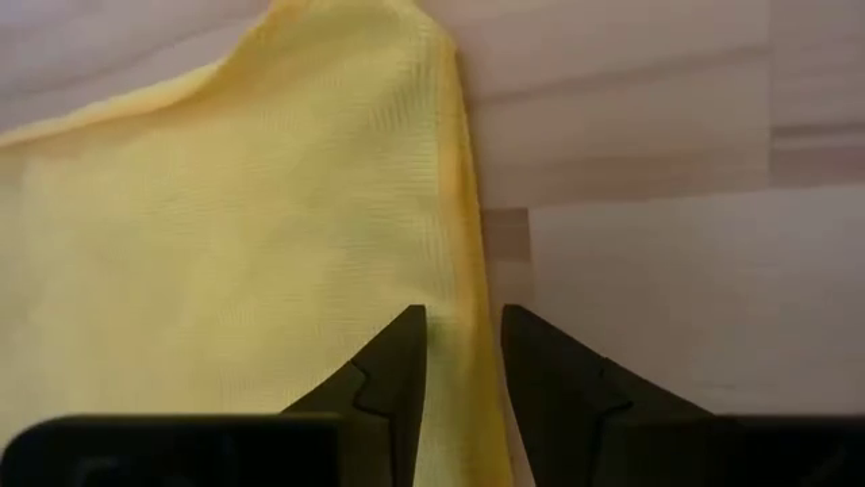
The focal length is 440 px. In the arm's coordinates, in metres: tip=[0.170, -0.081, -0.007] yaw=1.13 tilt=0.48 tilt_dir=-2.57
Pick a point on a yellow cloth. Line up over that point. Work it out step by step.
Yellow cloth: pixel (238, 209)
Going straight down, the gripper lands at: (472, 319)
Gap right in the image ≈ -0.079 m
Gap up in the image ≈ 0.027 m
Image right, in the arm's axes = (cos(yaw), sin(yaw)) = (cos(1.13), sin(1.13)) = (0.427, 0.904)
Image up, in the arm's axes = (-sin(yaw), cos(yaw)) = (-0.904, 0.427)
Move = gap right × image right + gap up × image up = -0.079 × (0.427, 0.904) + 0.027 × (-0.904, 0.427) = (-0.058, -0.060) m
Goal = tip + move = (0.170, -0.081) + (-0.058, -0.060) = (0.112, -0.141) m
Length of the move = √((-0.058)² + (-0.060)²) = 0.083 m
Lined up before moving (within 0.02 m)? 0.083 ≥ 0.02, so no
